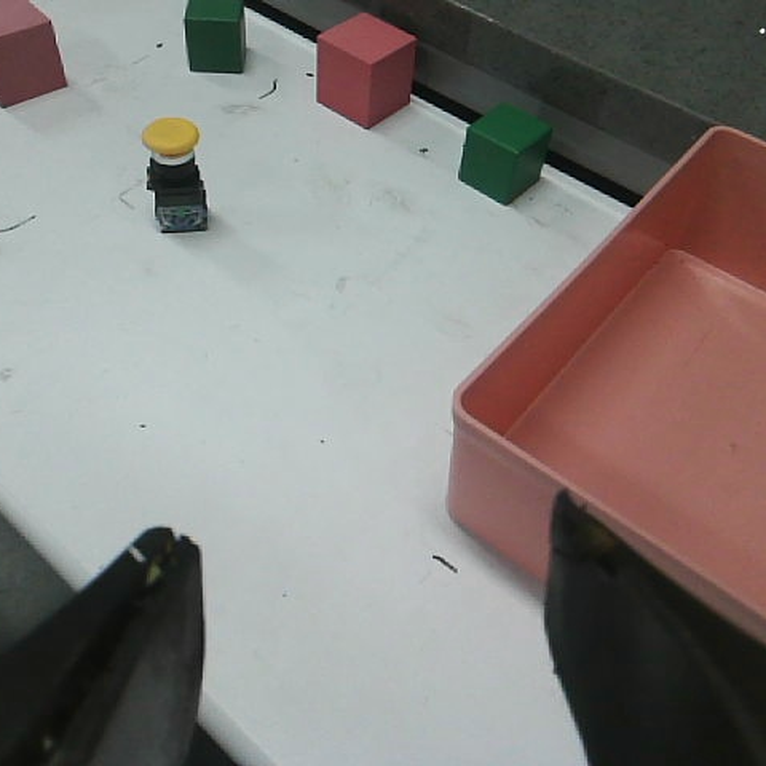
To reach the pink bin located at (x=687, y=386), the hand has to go right.
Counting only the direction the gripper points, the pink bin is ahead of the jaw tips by 0.373 m.
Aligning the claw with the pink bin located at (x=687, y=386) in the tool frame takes 0.207 m right and 0.120 m down.
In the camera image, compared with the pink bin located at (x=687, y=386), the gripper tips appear lower.
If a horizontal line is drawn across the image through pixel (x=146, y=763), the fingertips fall above it.
